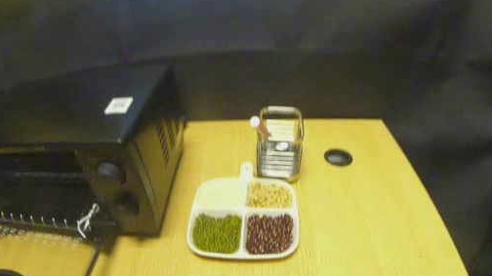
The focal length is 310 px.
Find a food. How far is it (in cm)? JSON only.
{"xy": [214, 234], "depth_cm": 43.0}
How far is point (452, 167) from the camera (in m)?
0.60
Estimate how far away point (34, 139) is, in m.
0.33
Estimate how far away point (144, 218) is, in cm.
40.6
